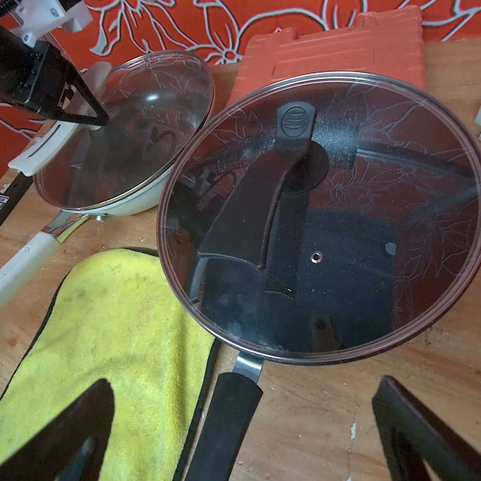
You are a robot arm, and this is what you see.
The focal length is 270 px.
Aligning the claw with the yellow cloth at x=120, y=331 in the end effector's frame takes 17 cm left and 17 cm down.
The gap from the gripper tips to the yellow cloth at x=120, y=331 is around 31 cm.
